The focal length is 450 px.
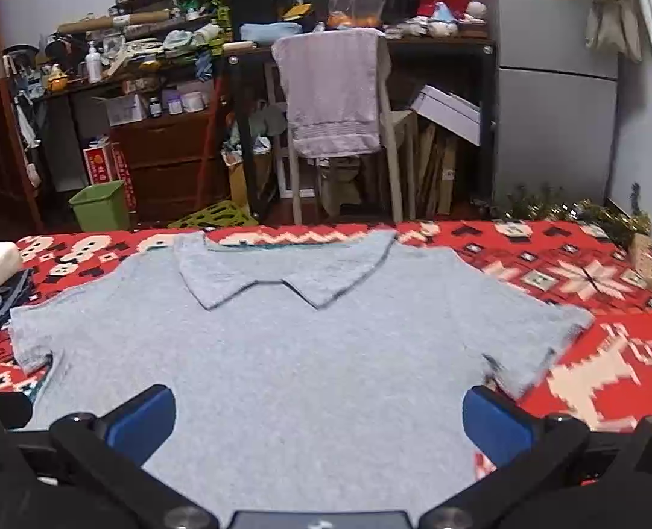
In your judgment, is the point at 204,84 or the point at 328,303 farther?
the point at 204,84

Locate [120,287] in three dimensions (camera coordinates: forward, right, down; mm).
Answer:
(496, -247, 26)

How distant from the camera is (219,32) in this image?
65.00 inches

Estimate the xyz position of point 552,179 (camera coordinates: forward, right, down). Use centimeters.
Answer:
(156.4, 88.2, -33.6)

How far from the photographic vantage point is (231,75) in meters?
1.52

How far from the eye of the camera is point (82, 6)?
1796mm

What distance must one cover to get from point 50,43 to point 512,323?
2349 mm

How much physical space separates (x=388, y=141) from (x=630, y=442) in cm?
127.2

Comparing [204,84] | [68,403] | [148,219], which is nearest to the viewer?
[68,403]

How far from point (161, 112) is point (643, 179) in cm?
200.2

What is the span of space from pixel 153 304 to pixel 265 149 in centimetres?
139.8

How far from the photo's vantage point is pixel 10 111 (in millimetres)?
1669

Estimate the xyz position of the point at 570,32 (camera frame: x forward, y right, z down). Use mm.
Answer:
(1267, 877, -841)

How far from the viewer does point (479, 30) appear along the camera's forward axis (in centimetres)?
141.6

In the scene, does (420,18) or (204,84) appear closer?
(420,18)

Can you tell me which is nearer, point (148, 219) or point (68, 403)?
point (68, 403)

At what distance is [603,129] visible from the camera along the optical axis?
143.3 cm

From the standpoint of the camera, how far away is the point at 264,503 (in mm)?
249

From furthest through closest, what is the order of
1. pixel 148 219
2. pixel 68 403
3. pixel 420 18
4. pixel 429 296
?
pixel 148 219 > pixel 420 18 > pixel 429 296 > pixel 68 403

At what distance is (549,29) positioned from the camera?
1.28m

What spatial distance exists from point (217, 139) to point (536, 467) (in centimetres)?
186.9

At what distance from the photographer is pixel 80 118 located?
211.9 cm

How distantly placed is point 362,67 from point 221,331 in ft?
3.14
